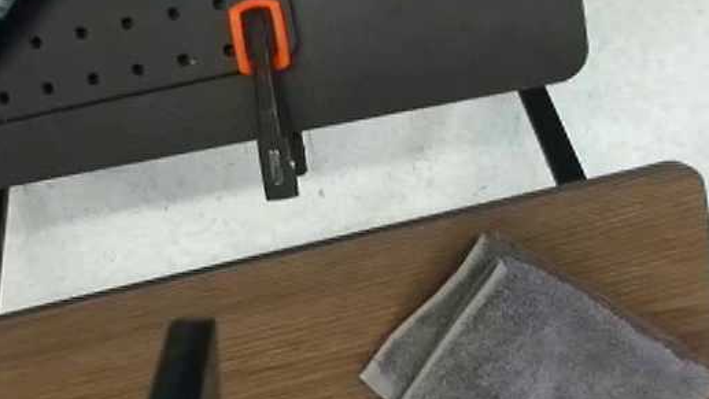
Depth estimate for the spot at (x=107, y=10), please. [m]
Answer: roughly 0.609 m
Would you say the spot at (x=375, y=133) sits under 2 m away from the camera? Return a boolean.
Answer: true
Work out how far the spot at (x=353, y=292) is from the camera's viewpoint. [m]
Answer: roughly 0.643 m
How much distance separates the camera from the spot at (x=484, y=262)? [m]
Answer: roughly 0.631 m
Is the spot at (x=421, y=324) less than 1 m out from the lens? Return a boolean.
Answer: true
